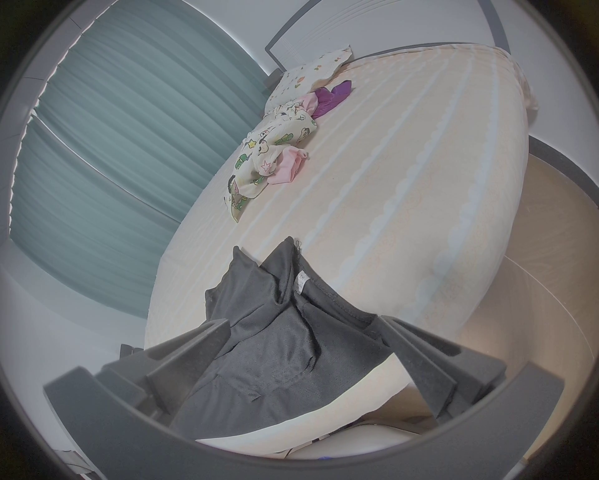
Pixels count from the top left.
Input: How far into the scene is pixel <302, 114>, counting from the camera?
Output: approx. 329 mm
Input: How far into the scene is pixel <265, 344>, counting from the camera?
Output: approx. 171 mm
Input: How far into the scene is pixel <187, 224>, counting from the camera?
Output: approx. 883 mm
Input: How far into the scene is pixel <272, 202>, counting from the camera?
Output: approx. 332 mm
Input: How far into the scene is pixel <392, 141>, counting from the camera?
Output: approx. 209 mm
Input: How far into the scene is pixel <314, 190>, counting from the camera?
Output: approx. 268 mm
